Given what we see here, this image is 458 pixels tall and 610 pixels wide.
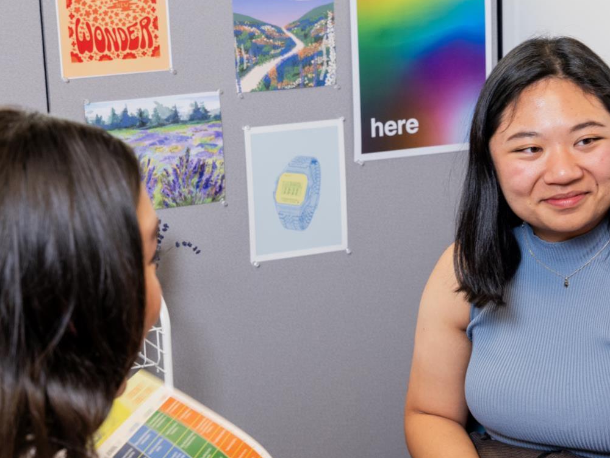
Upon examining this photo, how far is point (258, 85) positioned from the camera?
7.36 ft

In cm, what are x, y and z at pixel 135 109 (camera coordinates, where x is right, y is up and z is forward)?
(-31, 22, 216)

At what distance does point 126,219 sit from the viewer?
2.93ft

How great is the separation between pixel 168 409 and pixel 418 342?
676mm

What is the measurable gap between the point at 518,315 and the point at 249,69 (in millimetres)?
775

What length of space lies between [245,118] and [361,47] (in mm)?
284

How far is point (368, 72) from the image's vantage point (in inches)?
91.8

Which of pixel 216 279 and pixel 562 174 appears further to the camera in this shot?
pixel 216 279

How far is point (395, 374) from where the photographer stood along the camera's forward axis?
8.03 ft

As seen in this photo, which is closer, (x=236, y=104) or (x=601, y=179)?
(x=601, y=179)

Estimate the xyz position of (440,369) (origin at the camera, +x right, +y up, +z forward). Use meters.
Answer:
(0.22, -0.23, 1.86)

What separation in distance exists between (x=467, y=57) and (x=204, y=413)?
1.33 meters

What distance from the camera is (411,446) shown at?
1859mm

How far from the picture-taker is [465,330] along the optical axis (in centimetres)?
185

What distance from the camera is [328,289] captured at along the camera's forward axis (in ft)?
7.78

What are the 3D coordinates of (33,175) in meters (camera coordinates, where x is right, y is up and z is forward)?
(-0.20, 0.04, 0.88)

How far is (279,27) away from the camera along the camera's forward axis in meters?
2.25

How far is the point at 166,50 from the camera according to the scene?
85.3 inches

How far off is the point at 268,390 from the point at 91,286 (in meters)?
1.50

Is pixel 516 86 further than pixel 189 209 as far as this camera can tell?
No

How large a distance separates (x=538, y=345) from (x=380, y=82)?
2.64ft
